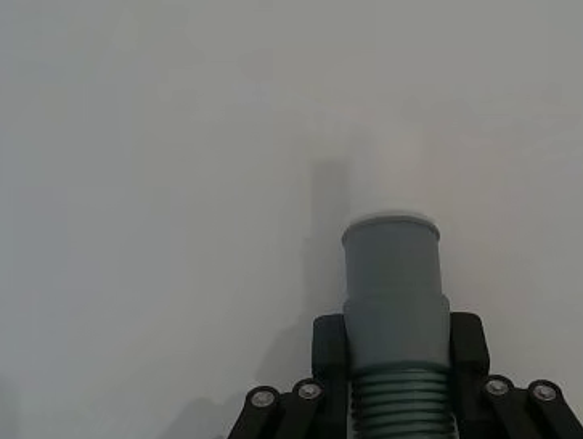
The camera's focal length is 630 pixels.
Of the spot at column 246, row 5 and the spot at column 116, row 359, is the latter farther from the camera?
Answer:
no
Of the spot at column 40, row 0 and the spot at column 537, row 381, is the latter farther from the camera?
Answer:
no
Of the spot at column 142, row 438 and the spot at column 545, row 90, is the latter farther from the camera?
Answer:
yes
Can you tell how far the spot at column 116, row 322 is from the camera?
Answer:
16.2 cm, roughly.
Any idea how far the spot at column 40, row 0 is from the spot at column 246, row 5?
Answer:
~5.9 cm
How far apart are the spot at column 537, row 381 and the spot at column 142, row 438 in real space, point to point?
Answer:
Roughly 9.4 cm.
